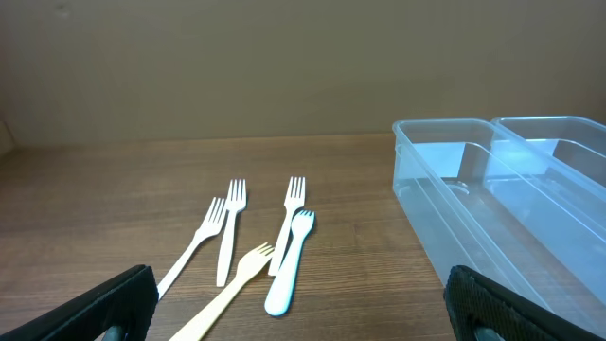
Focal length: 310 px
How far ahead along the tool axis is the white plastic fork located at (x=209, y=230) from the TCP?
9.3 inches
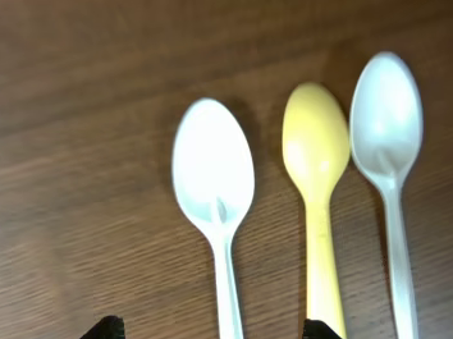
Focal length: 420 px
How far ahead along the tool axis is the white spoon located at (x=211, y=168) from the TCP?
4.1 inches
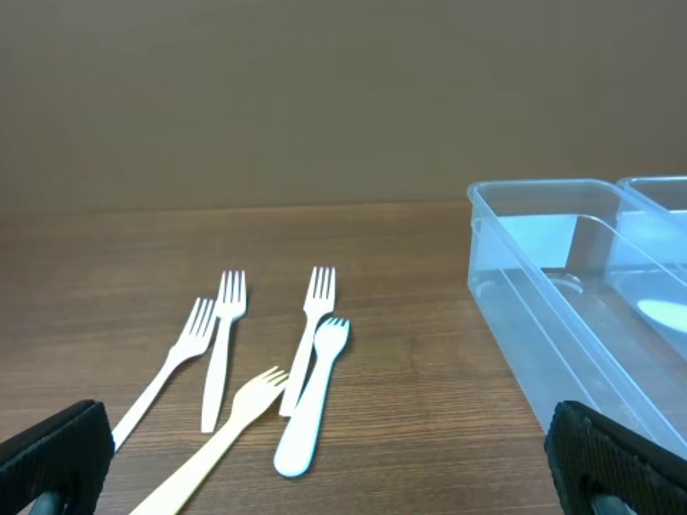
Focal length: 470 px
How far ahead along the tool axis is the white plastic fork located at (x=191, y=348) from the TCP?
9.2 inches
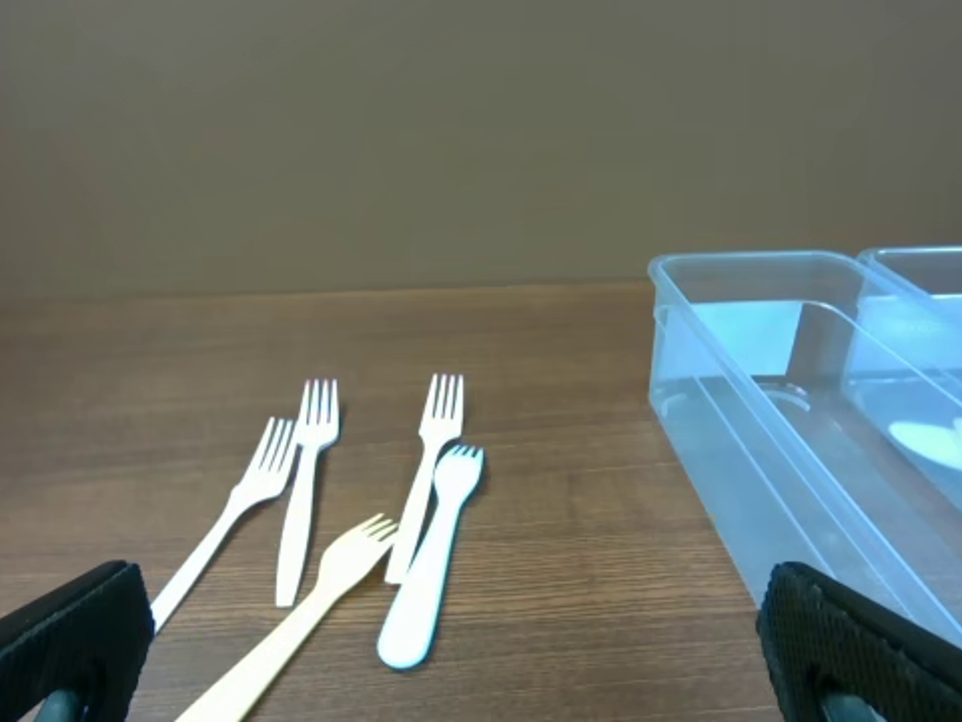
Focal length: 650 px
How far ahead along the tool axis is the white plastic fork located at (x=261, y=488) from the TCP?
9.2 inches
